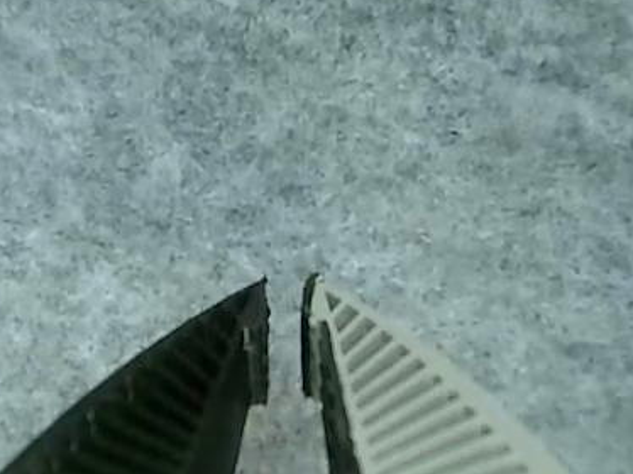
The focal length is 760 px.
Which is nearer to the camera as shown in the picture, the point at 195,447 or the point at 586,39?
the point at 195,447

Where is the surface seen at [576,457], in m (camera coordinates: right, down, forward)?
(0.046, 0.039, 0.141)

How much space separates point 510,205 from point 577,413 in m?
0.039

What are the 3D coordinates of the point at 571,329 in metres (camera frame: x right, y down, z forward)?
(0.044, 0.016, 0.136)

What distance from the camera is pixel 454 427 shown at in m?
0.092

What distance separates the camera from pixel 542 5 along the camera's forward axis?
0.124 metres

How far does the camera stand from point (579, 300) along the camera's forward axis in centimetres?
13.4

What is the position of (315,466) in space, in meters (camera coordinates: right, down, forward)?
(0.000, 0.042, 0.143)

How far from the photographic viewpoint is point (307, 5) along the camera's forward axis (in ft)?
0.415

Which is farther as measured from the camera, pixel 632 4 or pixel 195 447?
pixel 632 4

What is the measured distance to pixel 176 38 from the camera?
0.128 meters

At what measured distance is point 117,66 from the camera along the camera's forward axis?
13.0 centimetres

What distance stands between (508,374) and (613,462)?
0.081 ft

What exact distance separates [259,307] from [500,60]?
57mm

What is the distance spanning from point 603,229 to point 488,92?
3.1 cm

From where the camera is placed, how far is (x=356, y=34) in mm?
127

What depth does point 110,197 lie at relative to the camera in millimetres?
135

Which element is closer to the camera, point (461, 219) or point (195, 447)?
point (195, 447)

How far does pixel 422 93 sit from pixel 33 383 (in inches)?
3.48

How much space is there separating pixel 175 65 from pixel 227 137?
1.5cm

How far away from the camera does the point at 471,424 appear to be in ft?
0.303
